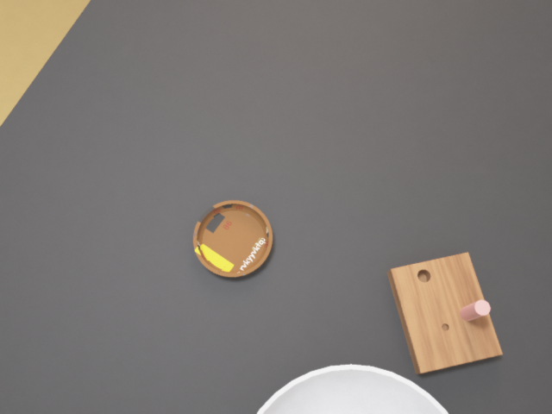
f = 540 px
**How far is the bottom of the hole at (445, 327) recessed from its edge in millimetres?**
4 mm

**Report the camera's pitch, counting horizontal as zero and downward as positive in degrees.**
71°

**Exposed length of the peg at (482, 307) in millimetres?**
32 mm

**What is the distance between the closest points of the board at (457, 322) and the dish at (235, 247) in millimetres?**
95 mm

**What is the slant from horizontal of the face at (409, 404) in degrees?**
60°

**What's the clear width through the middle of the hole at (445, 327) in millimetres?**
6 mm

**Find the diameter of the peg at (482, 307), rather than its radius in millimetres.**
11 mm

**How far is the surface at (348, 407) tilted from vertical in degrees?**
51°

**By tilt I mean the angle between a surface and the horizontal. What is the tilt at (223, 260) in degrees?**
0°

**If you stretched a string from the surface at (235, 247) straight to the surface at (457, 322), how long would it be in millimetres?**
181 mm

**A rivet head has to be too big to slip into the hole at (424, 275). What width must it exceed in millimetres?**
10 mm

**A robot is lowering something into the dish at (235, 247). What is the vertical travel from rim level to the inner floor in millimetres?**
8 mm

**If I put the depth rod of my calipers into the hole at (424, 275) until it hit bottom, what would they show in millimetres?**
12 mm

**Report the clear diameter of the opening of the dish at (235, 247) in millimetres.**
58 mm

